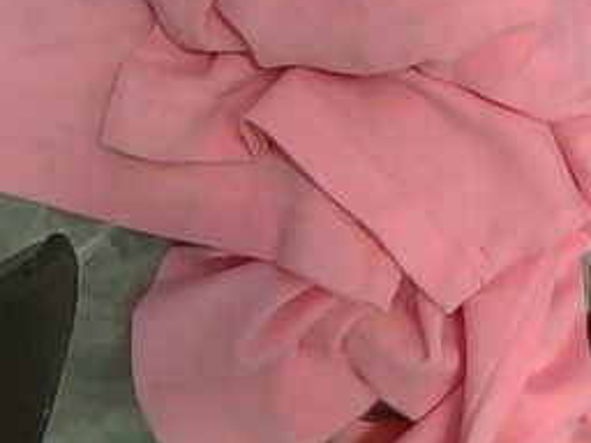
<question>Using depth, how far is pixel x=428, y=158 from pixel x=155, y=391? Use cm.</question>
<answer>11.5 centimeters</answer>
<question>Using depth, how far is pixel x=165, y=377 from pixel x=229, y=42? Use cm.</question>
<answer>10.9 centimeters</answer>
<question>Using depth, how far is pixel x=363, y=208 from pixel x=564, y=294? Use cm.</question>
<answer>10.7 centimeters</answer>
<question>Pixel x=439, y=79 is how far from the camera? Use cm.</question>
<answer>28.1 centimeters</answer>
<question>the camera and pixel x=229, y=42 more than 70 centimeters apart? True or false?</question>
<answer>false</answer>
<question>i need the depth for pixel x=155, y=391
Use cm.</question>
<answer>30.0 centimeters</answer>
